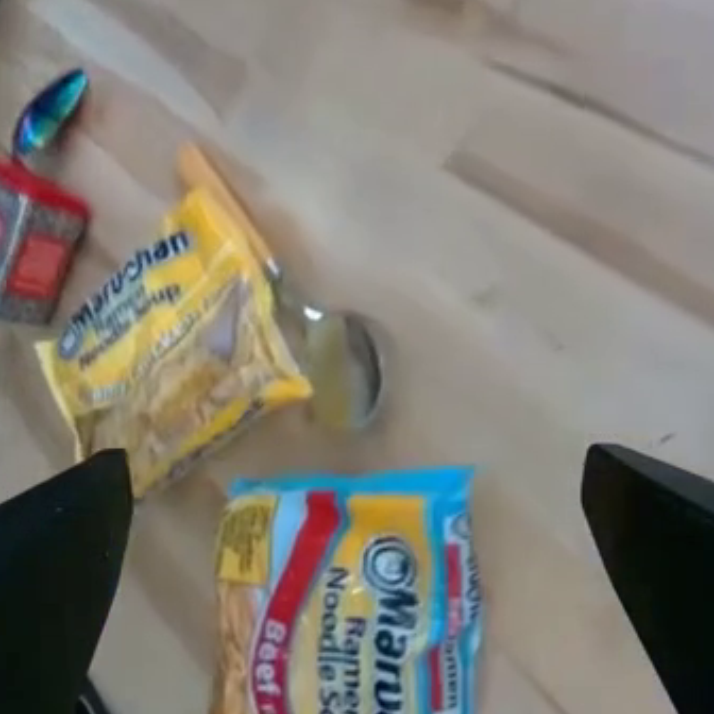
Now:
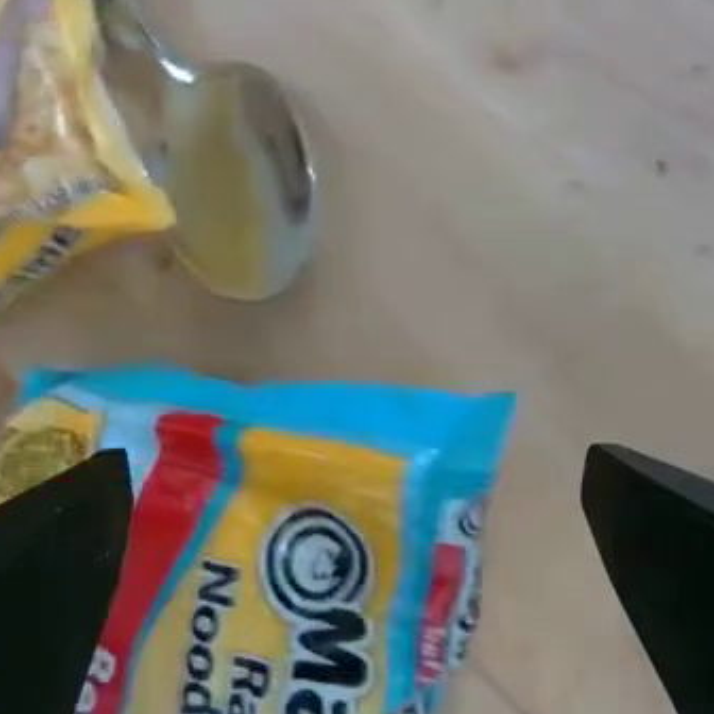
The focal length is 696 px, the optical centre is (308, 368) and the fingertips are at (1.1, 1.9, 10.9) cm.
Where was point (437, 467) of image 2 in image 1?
[438, 501]
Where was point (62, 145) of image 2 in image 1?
[258, 359]
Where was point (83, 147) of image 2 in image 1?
[268, 359]
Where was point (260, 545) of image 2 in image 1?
[359, 556]
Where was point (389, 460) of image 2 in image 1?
[417, 502]
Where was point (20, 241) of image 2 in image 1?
[237, 407]
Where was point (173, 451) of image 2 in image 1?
[313, 512]
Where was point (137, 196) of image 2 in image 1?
[294, 381]
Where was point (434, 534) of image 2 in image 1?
[442, 538]
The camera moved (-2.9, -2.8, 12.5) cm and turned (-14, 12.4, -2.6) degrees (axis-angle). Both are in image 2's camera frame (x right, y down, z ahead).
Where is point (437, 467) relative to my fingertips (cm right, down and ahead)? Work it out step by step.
In image 1: (438, 501)
Lens distortion: small
With the camera's turn undone = (438, 501) rotated by (14, -12.4, 2.6) degrees = (282, 330)
Shift in x = 282 - 437 = -155 px
Pixels from centre = 282 - 308 = -26 px
Depth = (focal length * move right - pixels from centre * move ahead) / shift = (696 * (-2.9) - (-26) * 12.5) / (-155) = (-2018.4 - (-325)) / (-155) = -1693.4 / (-155) = 10.9 cm
Right of the camera = (x - centre x) * depth / focal length = (437 - 308) * 10.9 / 696 = 2.0 cm
Down from the camera = (y - centre y) * depth / focal length = (467 - 368) * 10.9 / 696 = 1.6 cm
From the fingertips = (right, down, depth) - fingertips = (2.0, 1.6, 10.9) - (1.1, 1.9, 10.9) = (0.9, -0.3, 0.0) cm
Would closing now pinch that exact spot? yes
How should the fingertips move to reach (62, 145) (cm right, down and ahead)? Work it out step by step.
In image 1: (258, 359)
Lens distortion: small
With the camera's turn undone = (258, 359) rotated by (14, -12.4, 2.6) degrees = (101, 174)
Shift in x = 101 - 62 = 39 px
Pixels from centre = 101 - 308 = -207 px
Depth = (focal length * move right - pixels from centre * move ahead) / shift = (696 * (-2.9) - (-207) * 12.5) / 39 = (-2018.4 - (-2587.5)) / 39 = 569.1 / 39 = 14.6 cm
Right of the camera = (x - centre x) * depth / focal length = (62 - 308) * 14.6 / 696 = -5.2 cm
Down from the camera = (y - centre y) * depth / focal length = (145 - 368) * 14.6 / 696 = -4.7 cm
From the fingertips = (right, down, depth) - fingertips = (-5.2, -4.7, 14.6) - (1.1, 1.9, 10.9) = (-6.3, -6.6, 3.7) cm
Would closing now pinch that exact spot? no
